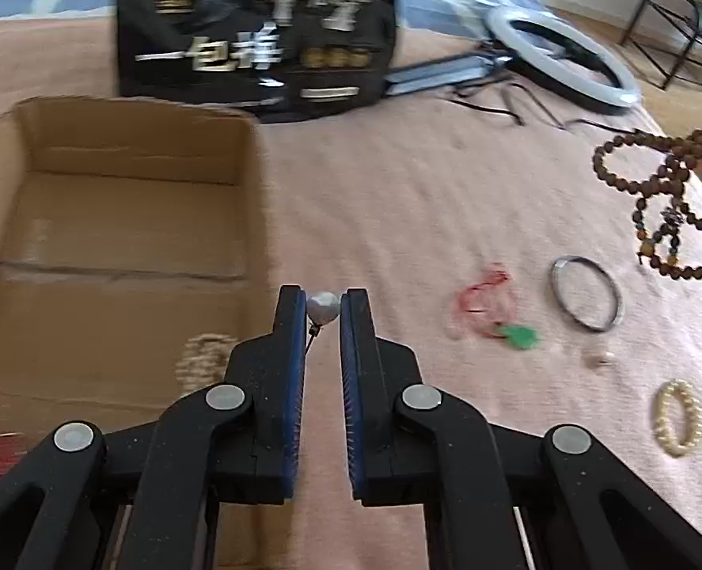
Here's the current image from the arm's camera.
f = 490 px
[INFO] pixel (631, 283) z distance from camera: 14.8 inches
[INFO] pixel (342, 181) distance to camera: 14.1 inches
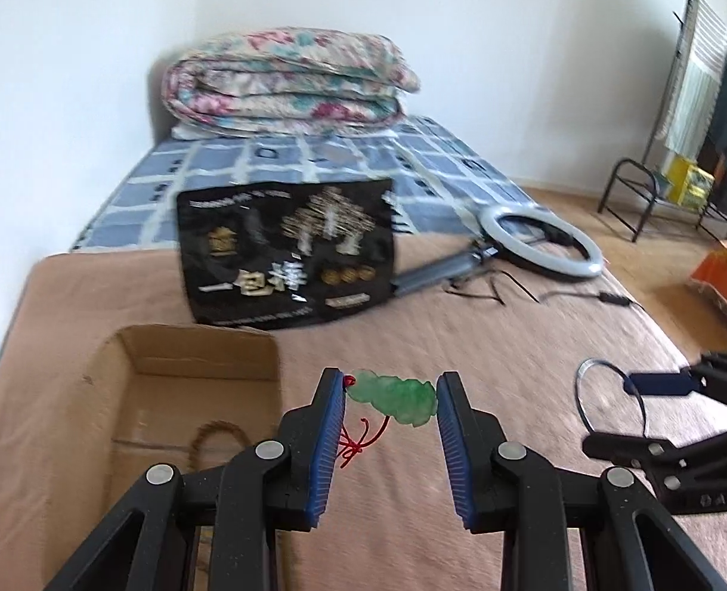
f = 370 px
[INFO] pixel (309, 429) z distance from camera: 3.3 inches
[INFO] pixel (466, 19) distance to camera: 47.7 inches
